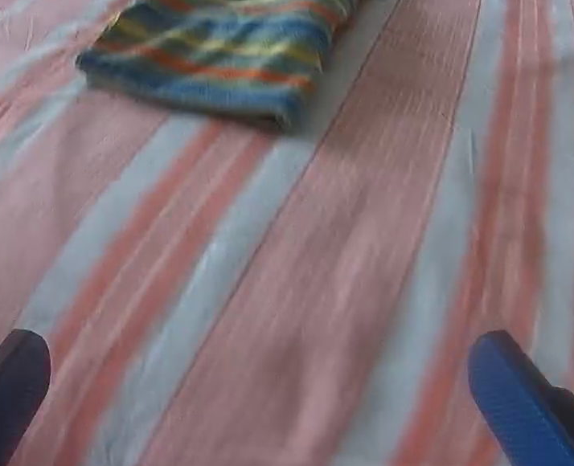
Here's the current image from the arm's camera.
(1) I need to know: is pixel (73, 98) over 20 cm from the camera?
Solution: yes
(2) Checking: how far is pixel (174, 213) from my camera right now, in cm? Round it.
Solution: Pixel (174, 213) sits about 29 cm away.
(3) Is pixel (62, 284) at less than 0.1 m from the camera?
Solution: no
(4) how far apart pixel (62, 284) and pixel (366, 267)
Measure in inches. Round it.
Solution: About 7 in, straight-line.
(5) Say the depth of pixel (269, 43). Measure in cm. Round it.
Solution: 35 cm or so.
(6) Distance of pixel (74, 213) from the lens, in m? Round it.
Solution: Close to 0.29 m.
